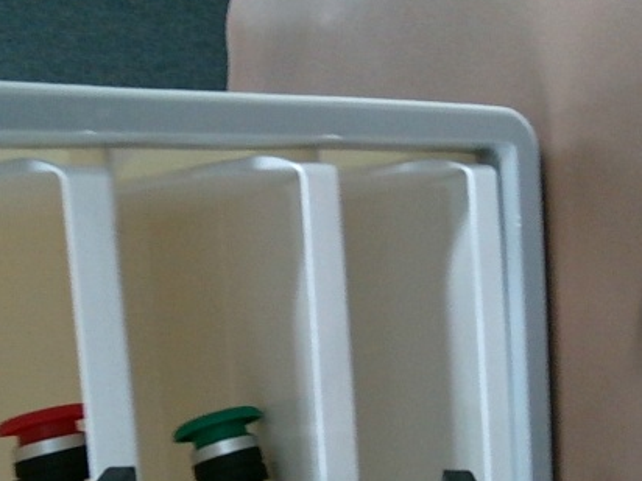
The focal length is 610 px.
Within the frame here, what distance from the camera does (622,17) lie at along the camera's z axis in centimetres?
19.4

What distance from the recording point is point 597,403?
0.667 ft

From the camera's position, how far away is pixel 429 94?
0.289 meters

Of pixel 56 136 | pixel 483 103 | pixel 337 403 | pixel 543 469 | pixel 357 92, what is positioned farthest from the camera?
pixel 357 92

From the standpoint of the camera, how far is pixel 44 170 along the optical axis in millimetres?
158

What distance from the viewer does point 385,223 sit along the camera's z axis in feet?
0.866

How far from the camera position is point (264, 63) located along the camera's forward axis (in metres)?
0.495

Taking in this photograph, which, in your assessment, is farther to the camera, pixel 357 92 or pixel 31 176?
pixel 357 92

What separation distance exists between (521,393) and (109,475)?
14.2 centimetres

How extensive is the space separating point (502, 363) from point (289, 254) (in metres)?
0.087

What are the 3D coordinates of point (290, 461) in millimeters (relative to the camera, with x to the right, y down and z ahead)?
(-12, 84, 223)

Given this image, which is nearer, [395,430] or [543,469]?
[543,469]

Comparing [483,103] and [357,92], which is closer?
[483,103]

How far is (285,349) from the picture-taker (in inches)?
8.56

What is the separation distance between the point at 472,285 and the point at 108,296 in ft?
0.412

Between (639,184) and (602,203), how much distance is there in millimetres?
15

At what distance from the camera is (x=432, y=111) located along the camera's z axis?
0.658ft

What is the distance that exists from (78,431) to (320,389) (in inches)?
4.39

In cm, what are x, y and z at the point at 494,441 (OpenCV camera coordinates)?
(6.3, 7.3, 21.3)

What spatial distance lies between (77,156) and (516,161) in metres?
0.144

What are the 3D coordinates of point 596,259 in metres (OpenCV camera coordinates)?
(0.093, 0.006, 0.204)

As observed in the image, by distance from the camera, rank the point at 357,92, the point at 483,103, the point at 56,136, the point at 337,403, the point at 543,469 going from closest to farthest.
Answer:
the point at 56,136 < the point at 337,403 < the point at 543,469 < the point at 483,103 < the point at 357,92

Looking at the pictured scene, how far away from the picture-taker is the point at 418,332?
0.251 metres
